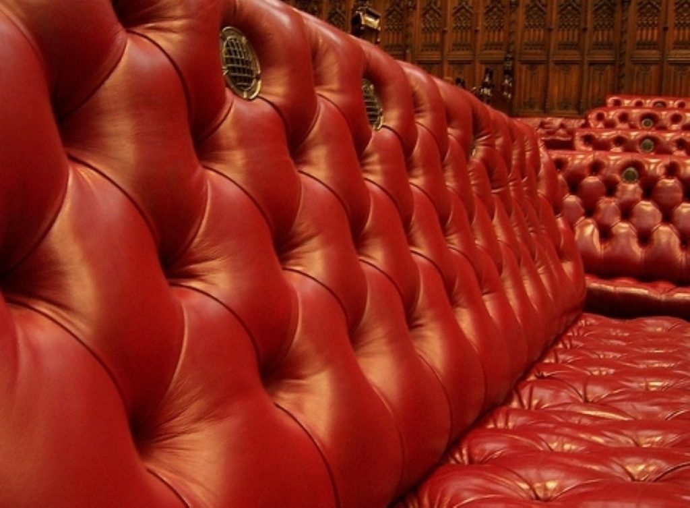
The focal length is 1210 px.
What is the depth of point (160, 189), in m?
1.527
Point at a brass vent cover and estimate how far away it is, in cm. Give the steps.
Location: (239, 63)
Endpoints: (227, 26), (251, 99)
Size in the image = sqrt((251 - 227)^2 + (99 - 26)^2) = 77 px
True size: about 10.0 cm
Distance = focal length * true size / size in the image = 1210 * 10.0 / 77 = 157.1 cm
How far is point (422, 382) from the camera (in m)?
1.647
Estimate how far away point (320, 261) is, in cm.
160.3
